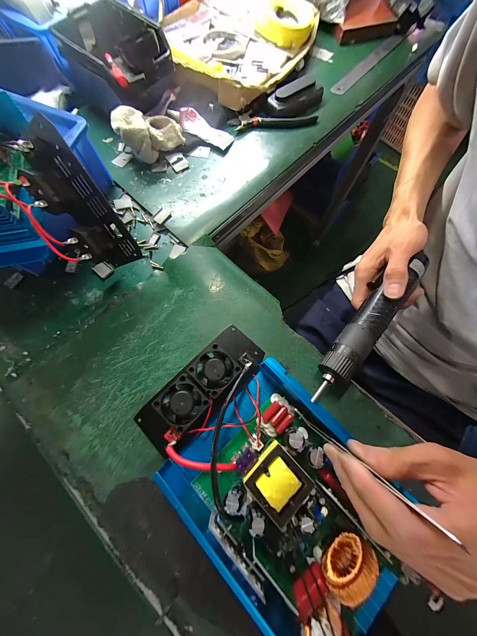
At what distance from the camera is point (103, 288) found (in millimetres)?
279

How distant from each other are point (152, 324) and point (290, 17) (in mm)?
648

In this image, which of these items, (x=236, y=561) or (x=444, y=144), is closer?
(x=236, y=561)

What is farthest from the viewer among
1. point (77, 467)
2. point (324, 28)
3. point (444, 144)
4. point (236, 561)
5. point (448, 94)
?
point (324, 28)

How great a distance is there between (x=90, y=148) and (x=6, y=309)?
233 mm

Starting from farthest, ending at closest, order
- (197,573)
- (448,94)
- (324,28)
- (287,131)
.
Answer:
(324,28) → (287,131) → (448,94) → (197,573)

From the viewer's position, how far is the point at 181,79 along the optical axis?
1.170 ft

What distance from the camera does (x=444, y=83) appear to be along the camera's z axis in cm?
23.6

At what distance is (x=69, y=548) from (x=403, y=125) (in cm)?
208.4

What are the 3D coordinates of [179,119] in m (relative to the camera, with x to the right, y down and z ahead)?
(-0.098, -0.333, 0.353)

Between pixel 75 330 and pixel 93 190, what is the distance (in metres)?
0.16

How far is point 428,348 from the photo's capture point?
12.53 inches

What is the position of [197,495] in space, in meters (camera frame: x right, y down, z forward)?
(-0.038, 0.165, 0.196)

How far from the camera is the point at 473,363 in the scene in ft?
0.95

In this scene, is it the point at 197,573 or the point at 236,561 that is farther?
the point at 197,573

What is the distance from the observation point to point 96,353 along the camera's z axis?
25.1 cm

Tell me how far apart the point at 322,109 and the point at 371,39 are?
0.25 m

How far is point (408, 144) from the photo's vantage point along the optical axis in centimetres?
29.2

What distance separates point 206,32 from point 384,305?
586 mm

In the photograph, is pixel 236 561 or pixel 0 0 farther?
pixel 0 0

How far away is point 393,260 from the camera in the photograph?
0.746 feet

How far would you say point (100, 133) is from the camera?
353 mm

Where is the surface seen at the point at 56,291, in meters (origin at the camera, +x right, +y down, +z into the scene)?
(-0.238, -0.034, 0.275)
